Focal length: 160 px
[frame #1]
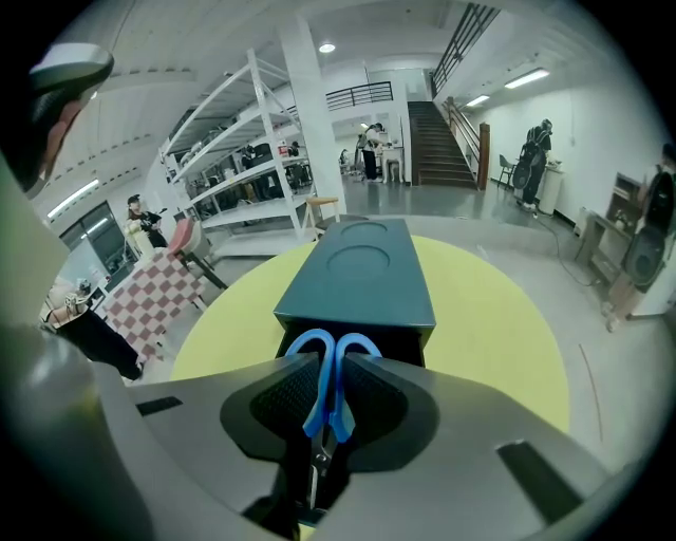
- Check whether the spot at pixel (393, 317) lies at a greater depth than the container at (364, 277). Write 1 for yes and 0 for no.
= 0
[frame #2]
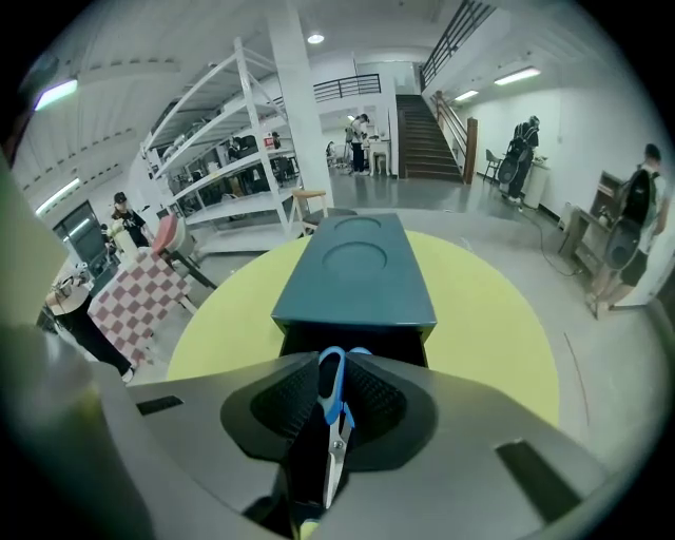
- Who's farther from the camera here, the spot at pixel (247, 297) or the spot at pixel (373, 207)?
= spot at pixel (373, 207)
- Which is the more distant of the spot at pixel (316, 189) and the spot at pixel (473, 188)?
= spot at pixel (473, 188)
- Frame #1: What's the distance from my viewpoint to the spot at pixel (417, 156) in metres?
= 2.26
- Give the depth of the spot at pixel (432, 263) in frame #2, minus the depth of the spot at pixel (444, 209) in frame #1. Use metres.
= -1.21
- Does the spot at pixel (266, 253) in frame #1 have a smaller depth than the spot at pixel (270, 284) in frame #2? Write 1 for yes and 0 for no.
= 0
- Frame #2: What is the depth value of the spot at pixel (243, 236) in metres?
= 1.88
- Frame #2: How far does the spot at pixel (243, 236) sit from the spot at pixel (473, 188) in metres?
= 3.62
